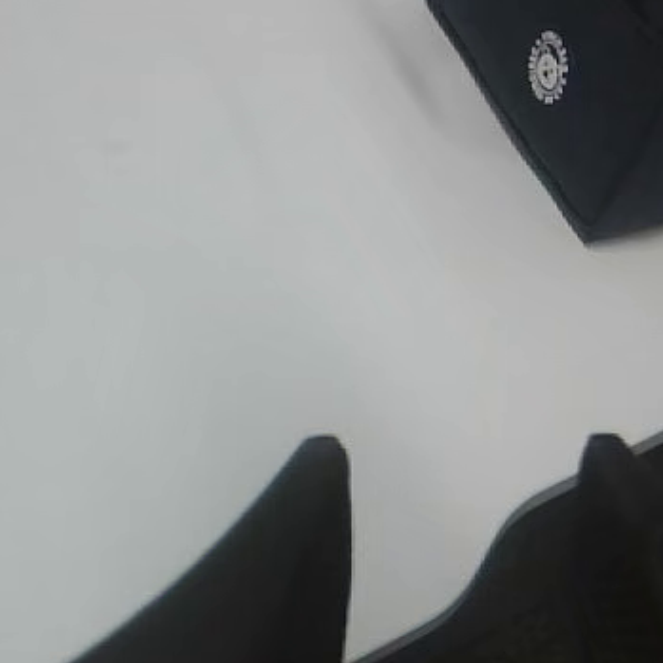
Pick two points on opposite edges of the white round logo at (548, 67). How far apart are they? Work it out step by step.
Physical span ≈ 3.5 cm
Edge pixels: (548, 31), (548, 103)
Span in the image = 103 - 31 = 72 px
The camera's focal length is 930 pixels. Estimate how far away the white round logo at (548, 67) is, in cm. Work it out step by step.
Distance = focal length × physical span / span in the image = 930 × 3.5 / 72 = 45.2 cm
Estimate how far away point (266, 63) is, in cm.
55.8
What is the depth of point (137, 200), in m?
0.495
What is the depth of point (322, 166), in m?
0.514
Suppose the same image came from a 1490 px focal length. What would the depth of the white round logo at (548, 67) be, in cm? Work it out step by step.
Distance = focal length × physical span / span in the image = 1490 × 3.5 / 72 = 72.4 cm
